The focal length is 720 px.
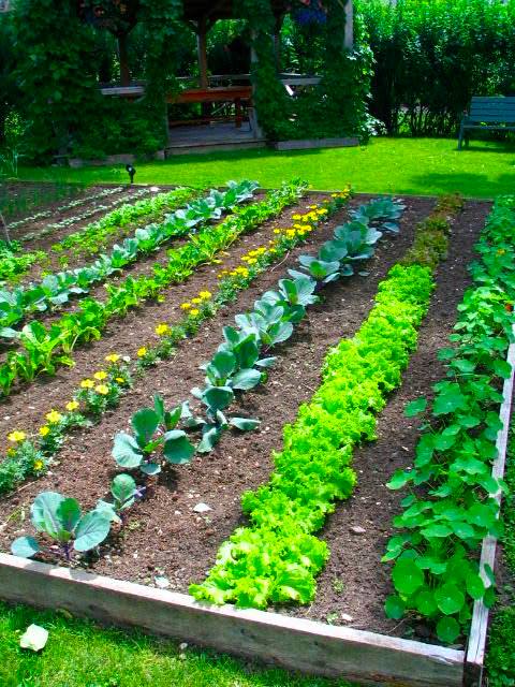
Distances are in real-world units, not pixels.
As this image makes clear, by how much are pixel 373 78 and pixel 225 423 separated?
14486 millimetres

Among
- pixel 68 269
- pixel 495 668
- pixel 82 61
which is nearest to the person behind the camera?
pixel 495 668

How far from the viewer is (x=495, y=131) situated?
49.6 ft

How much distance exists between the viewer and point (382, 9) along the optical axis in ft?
55.8

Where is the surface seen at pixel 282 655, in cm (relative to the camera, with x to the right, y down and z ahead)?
(10, 118, 270)

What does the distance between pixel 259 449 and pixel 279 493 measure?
25.2 inches

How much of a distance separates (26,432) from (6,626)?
1.46 metres

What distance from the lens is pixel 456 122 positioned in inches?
643

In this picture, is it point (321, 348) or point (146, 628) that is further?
point (321, 348)

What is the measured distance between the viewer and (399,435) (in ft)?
13.4

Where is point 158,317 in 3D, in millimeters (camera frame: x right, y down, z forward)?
(-805, -213, 5801)

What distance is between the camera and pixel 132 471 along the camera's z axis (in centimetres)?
383

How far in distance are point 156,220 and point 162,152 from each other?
554 centimetres

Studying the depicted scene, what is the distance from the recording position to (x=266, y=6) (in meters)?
13.1

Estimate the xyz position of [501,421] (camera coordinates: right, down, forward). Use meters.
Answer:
(1.31, 0.42, 3.85)

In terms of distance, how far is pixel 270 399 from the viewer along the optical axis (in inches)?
177

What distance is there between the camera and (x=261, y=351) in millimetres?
5031

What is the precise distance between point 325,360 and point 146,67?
10.2 metres

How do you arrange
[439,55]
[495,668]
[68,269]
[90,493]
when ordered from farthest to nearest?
[439,55]
[68,269]
[90,493]
[495,668]

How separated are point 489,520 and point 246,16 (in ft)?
41.2

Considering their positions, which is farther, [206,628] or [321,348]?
[321,348]

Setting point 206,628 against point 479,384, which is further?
point 479,384

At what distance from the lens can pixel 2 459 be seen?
397 centimetres
